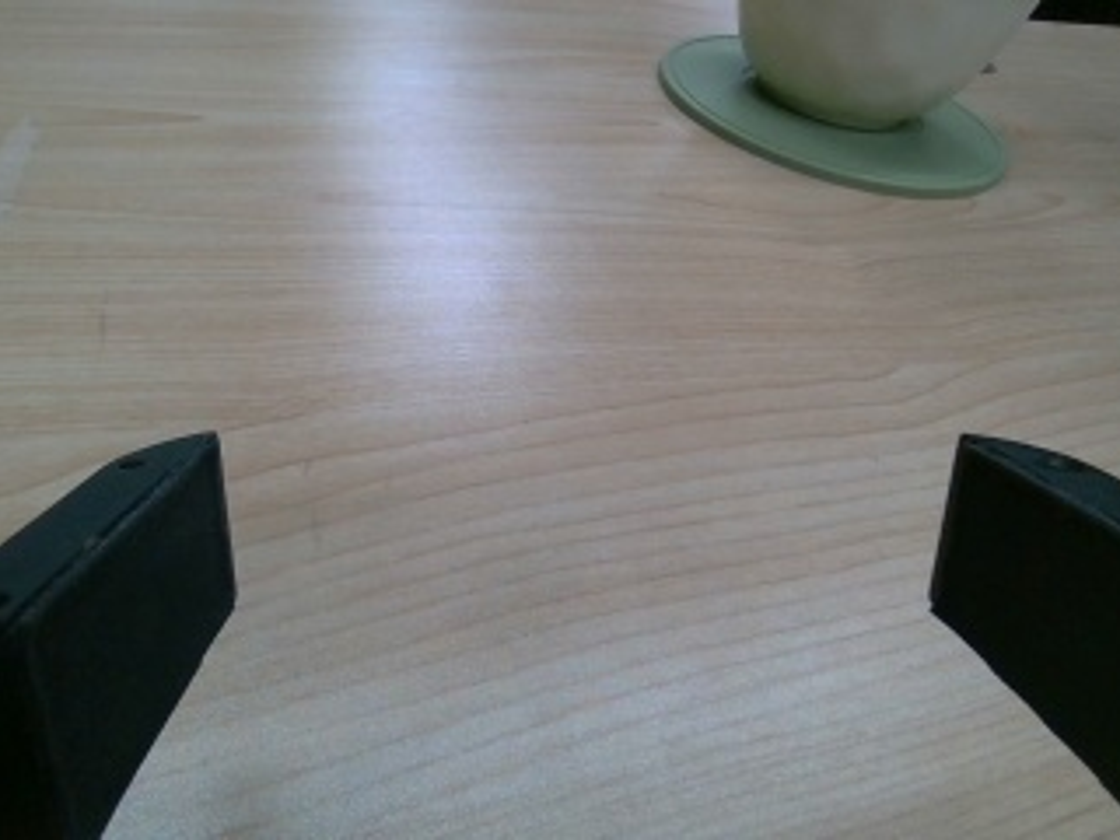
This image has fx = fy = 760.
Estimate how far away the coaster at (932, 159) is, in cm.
32.1
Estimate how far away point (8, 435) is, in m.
0.153
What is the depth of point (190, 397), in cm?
16.7
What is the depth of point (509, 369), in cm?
19.0
